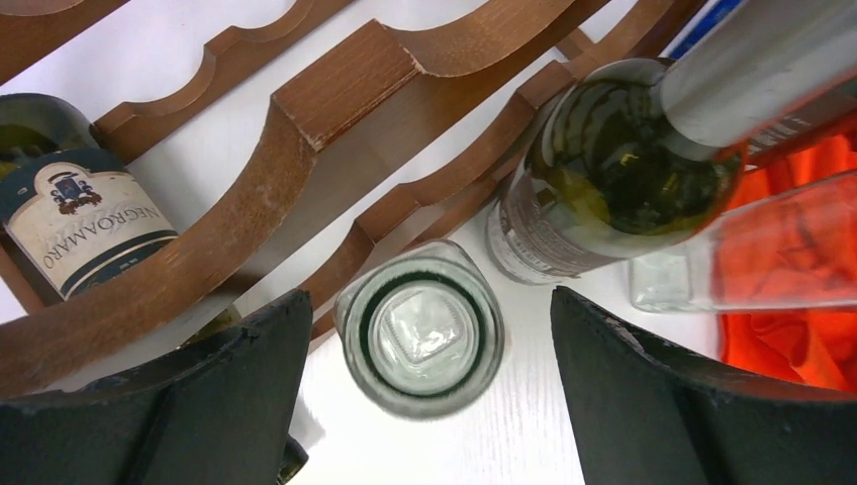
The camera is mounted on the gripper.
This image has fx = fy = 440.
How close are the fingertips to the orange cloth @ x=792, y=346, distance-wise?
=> About 29.2 cm.
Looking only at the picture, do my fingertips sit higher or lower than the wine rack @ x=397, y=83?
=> Lower.
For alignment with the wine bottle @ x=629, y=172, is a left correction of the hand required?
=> No.
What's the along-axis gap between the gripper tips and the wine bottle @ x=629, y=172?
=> About 2.8 cm.
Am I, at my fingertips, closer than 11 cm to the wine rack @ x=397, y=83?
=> Yes.
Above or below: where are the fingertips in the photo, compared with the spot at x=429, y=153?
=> Below.
